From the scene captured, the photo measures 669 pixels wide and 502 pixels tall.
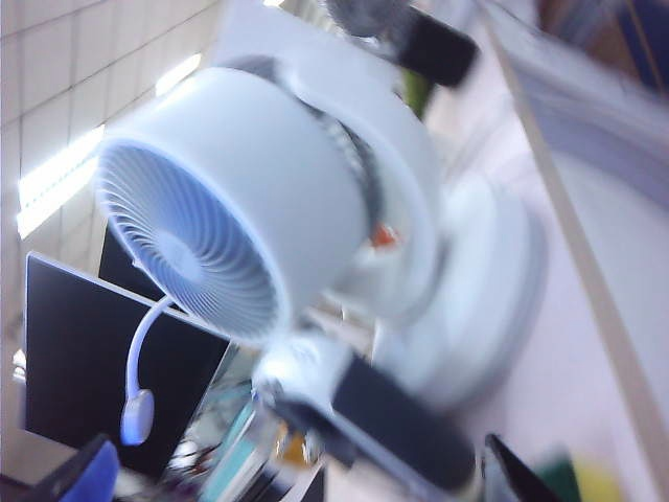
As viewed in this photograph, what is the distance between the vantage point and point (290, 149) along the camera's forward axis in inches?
11.87

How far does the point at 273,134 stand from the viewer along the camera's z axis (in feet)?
0.98

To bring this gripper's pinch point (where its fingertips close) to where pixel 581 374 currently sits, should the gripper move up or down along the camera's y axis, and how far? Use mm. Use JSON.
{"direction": "down", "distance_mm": 33}

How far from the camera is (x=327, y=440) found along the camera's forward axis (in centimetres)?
33.3

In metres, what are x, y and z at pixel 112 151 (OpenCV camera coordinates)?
(-0.149, -0.064, 0.312)

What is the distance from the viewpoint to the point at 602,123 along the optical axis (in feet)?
1.69

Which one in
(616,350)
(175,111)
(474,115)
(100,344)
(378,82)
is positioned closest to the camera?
(616,350)

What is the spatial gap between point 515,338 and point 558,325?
36mm

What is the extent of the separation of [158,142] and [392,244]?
0.20 metres

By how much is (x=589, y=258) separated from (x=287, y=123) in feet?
0.72

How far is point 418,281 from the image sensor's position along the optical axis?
0.37 m

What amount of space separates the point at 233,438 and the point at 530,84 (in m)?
0.70

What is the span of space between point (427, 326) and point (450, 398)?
5.5 cm

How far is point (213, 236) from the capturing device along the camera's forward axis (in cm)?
31.9

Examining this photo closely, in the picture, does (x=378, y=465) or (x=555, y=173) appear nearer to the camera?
(x=378, y=465)

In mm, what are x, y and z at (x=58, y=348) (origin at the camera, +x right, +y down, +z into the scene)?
(-462, 163, 782)

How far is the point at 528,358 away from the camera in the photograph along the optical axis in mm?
317

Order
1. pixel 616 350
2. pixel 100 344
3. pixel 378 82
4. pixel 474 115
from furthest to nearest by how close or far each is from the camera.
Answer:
pixel 100 344 > pixel 474 115 > pixel 378 82 > pixel 616 350

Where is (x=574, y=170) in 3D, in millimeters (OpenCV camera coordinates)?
(202, -68, 413)

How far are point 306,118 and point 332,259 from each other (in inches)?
3.83

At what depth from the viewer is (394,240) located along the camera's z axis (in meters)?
0.40

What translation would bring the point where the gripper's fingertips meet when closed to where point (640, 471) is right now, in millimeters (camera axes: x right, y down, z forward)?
(142, 62, 116)

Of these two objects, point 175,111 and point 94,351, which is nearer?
point 175,111

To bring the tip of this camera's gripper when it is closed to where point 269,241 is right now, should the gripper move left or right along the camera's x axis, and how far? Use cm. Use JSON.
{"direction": "left", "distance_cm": 3.5}

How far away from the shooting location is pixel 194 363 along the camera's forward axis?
0.78 metres

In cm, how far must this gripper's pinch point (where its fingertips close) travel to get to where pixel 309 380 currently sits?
19.3

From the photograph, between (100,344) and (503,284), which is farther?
(100,344)
